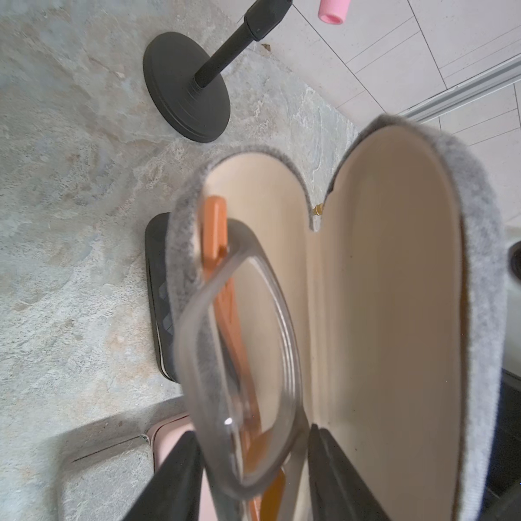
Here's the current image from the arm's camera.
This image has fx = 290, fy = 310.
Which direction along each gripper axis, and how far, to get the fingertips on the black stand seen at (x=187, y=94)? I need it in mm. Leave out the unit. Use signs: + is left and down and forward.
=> (81, -109, 322)
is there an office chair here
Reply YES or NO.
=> NO
